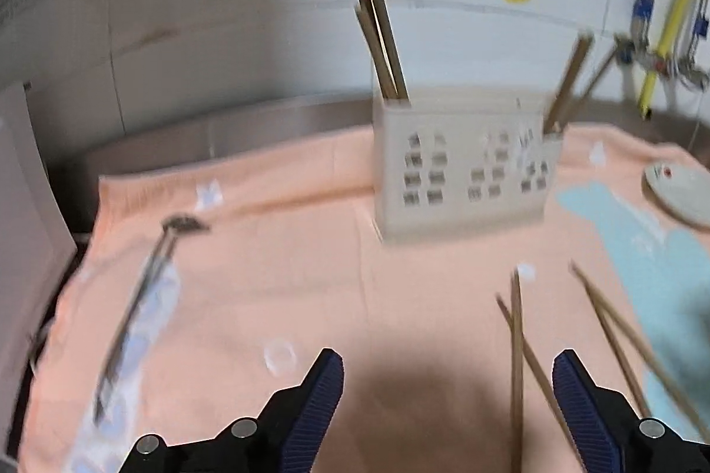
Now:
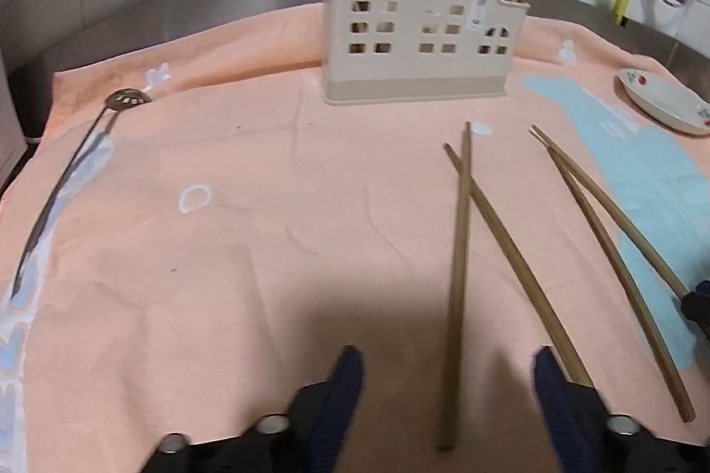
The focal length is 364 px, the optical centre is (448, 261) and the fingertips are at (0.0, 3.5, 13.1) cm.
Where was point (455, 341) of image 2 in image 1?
out of view
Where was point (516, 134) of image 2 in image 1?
[556, 273]
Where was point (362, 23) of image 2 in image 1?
[414, 176]
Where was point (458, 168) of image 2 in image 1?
[510, 325]
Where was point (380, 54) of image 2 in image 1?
[432, 203]
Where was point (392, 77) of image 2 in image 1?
[443, 219]
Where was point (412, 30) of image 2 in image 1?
[462, 179]
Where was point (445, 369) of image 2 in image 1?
out of view
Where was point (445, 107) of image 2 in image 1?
[491, 243]
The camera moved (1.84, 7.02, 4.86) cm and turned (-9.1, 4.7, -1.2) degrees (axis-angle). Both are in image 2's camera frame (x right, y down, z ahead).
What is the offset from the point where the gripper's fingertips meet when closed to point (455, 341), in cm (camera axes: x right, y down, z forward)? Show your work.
Match in image 1: out of view, so can't triangulate
Depth ≈ 16.4 cm
Right of the camera = (x − centre x) × depth ÷ focal length = (455 − 448) × 16.4 ÷ 364 = 0.3 cm
Down from the camera = (y − centre y) × depth ÷ focal length = (341 − 261) × 16.4 ÷ 364 = 3.6 cm
Offset = (right, down, depth) − fingertips = (0.3, 3.6, 16.4) − (0.0, 3.5, 13.1) = (0.3, 0.1, 3.3) cm
Between the fingers? no
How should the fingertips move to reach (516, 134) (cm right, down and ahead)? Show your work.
Match in image 1: (556, 273)
Lens distortion: too large to triangulate
Depth ≈ 30.6 cm
Right of the camera ≈ 6.0 cm
Down from the camera ≈ -11.4 cm
Offset = (right, down, depth) − fingertips = (6.0, -11.4, 30.6) − (0.0, 3.5, 13.1) = (6.0, -14.9, 17.5) cm
Between the fingers? no
